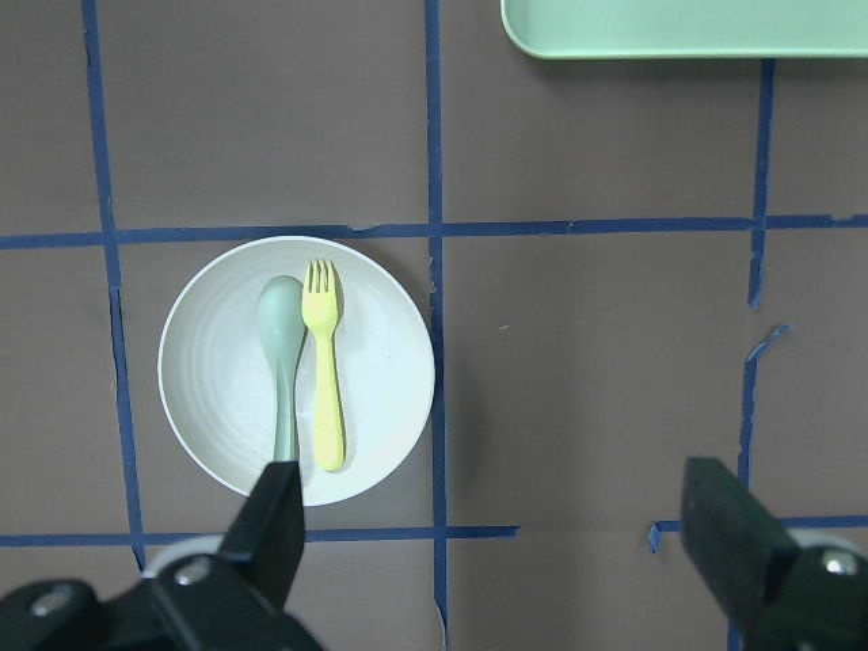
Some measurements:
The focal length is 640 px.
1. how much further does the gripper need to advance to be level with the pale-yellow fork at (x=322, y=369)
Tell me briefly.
About 29.9 centimeters, forward only.
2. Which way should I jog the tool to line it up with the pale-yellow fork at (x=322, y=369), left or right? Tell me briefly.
Left!
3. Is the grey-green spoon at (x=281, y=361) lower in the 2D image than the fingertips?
No.
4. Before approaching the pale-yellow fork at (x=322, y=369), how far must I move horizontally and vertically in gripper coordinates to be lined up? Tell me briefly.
Move 10.9 centimeters to the left and 5.8 centimeters down.
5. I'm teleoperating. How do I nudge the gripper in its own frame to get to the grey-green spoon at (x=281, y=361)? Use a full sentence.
You'd move 13.8 centimeters to the left, 5.2 centimeters down and 29.8 centimeters forward.
